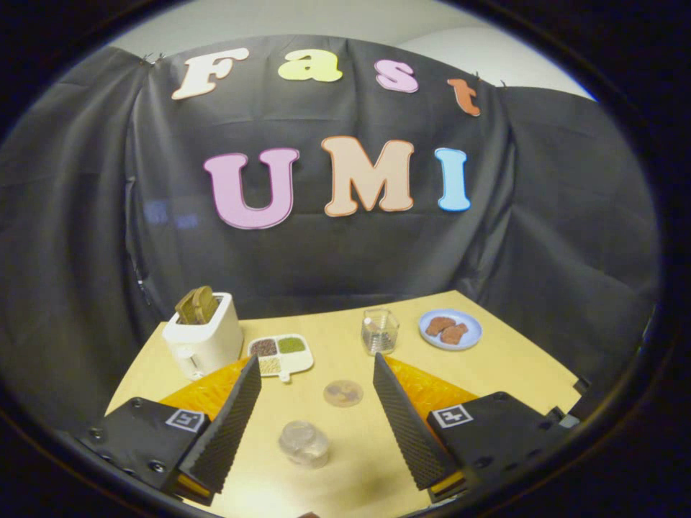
the round coaster @ x=343, y=393 or the white toaster @ x=203, y=337 farther away ... The round coaster.
the blue plate @ x=450, y=328 z-depth ... 606 mm.
distance camera to the light wooden table @ x=503, y=366 ... 447 mm.
the spot at pixel x=215, y=338 depth value ... 374 mm.
est. distance the spot at pixel x=258, y=156 to the round coaster @ x=343, y=393 ... 785 mm.
